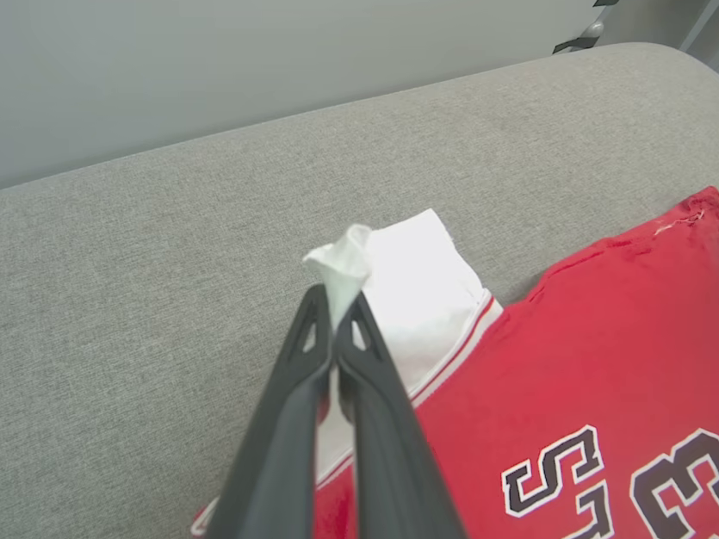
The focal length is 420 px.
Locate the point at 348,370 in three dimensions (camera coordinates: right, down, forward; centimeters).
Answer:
(-0.2, 1.9, 7.9)

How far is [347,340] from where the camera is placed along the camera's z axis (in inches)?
3.36

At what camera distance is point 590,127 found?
1.316ft

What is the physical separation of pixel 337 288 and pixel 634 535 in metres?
0.244

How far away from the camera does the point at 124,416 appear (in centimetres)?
19.7

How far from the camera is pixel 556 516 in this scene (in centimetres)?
22.3

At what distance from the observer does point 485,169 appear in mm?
340

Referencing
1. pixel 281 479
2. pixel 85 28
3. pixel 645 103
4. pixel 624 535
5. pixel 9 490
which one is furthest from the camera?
pixel 645 103

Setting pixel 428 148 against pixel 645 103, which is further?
pixel 645 103

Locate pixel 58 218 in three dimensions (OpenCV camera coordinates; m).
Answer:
(-0.193, -0.033, 0.249)

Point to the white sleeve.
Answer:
(412, 284)

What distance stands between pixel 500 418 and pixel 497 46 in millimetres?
656

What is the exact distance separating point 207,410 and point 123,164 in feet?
0.639

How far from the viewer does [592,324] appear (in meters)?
0.285

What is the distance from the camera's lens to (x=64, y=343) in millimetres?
208

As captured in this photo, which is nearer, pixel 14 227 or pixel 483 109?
pixel 14 227

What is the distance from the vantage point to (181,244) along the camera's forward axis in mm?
252

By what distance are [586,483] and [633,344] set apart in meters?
0.099
